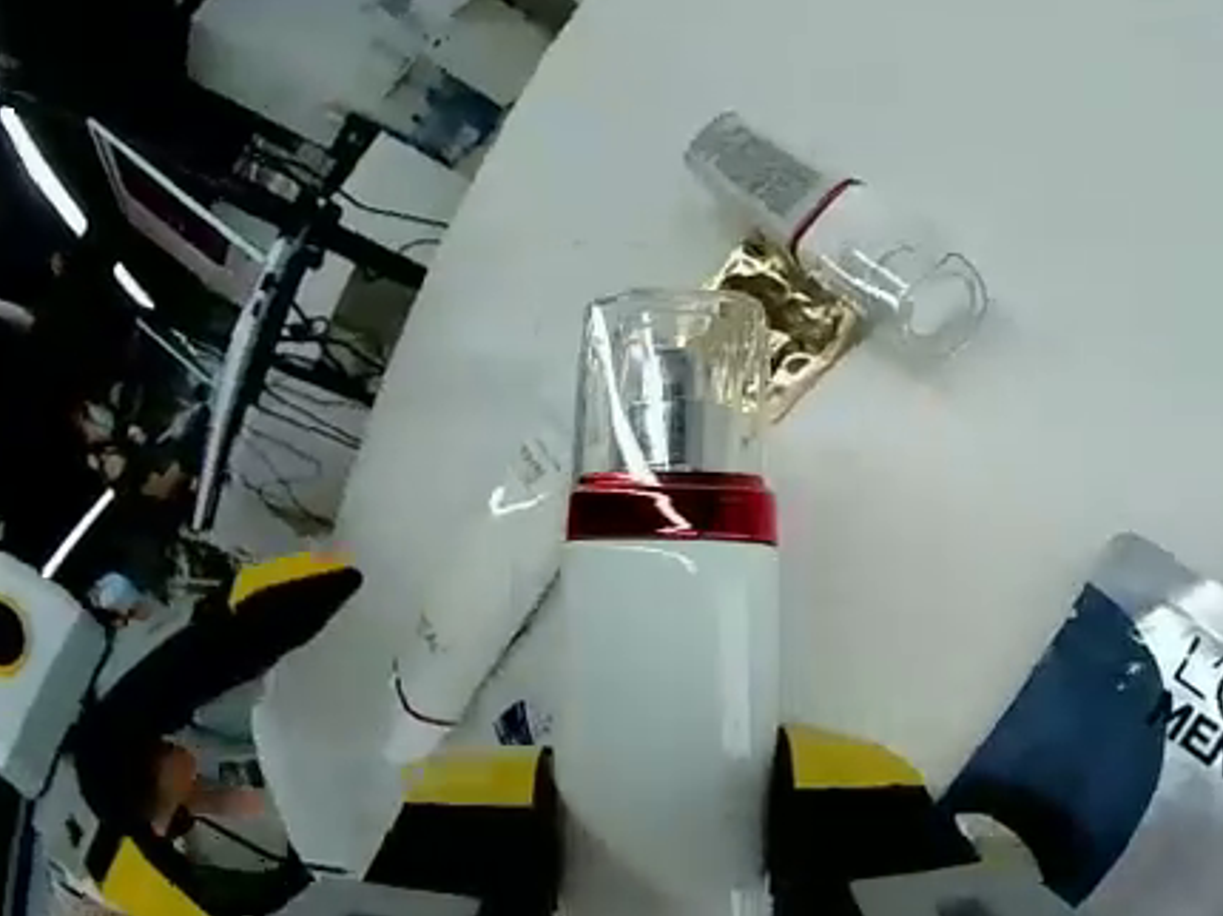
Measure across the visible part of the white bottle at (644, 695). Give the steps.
Physical size ≈ 3.5 cm
Edges: (558, 695), (775, 695)
Size in the image = 775 - 558 = 217 px
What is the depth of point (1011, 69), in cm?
13.5
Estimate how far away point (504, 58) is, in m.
2.63
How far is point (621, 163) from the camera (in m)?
0.28
